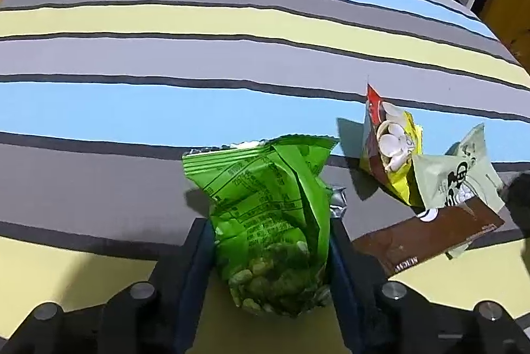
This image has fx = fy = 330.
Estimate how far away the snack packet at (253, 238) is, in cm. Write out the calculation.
Physical size ≈ 6.0 cm
Edge pixels: (248, 310), (260, 141)
Apparent size = √((260 - 248)² + (310 - 141)²) = 169 px
Depth = focal length × physical size / apparent size = 330 × 6.0 / 169 = 11.7 cm
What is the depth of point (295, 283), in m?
0.102
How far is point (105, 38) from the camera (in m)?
0.211
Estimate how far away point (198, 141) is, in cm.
16.4
